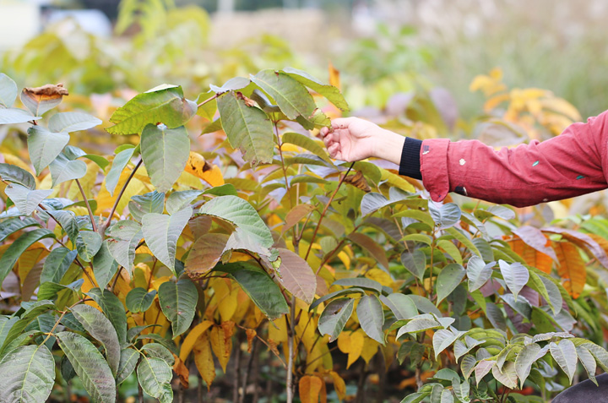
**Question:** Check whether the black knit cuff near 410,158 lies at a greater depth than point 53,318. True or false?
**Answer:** true

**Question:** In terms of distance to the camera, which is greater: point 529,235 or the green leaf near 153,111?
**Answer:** point 529,235

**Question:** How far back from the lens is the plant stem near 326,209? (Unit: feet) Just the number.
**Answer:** 5.2

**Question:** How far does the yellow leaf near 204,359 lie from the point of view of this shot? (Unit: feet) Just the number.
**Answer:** 5.3

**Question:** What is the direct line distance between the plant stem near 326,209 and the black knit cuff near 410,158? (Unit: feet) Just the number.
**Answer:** 0.6

